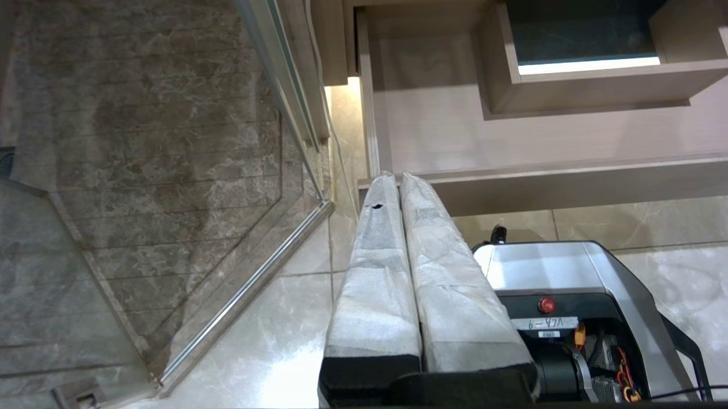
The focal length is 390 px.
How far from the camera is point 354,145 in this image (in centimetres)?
99.4

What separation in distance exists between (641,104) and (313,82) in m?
0.655

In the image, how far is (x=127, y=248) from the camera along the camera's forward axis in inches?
33.73

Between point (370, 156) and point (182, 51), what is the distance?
0.706m

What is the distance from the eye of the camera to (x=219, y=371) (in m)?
0.824

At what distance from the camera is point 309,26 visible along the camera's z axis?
0.539 meters

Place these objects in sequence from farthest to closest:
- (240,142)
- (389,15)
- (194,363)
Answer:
(240,142)
(194,363)
(389,15)

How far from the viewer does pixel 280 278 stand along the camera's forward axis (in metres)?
0.884

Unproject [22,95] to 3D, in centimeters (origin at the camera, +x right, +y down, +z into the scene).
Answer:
(-85.0, -27.1, 95.3)

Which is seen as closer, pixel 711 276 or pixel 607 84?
pixel 607 84

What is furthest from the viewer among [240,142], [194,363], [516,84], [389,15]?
[240,142]

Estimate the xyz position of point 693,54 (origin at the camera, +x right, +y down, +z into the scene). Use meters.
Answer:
(0.620, -0.283, 0.740)

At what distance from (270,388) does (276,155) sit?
526mm

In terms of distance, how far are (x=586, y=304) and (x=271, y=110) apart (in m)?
0.806

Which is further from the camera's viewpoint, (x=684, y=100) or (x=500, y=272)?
(x=684, y=100)

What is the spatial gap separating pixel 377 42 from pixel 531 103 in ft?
1.064

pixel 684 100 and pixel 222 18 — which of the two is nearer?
pixel 684 100

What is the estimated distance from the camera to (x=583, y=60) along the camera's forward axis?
83.2 centimetres

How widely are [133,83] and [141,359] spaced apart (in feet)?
2.169

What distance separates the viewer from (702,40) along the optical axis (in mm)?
721

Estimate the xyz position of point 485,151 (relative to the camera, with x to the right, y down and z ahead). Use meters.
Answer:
(0.226, -0.101, 0.748)

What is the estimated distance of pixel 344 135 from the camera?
3.310 feet

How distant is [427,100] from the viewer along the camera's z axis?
76.8cm
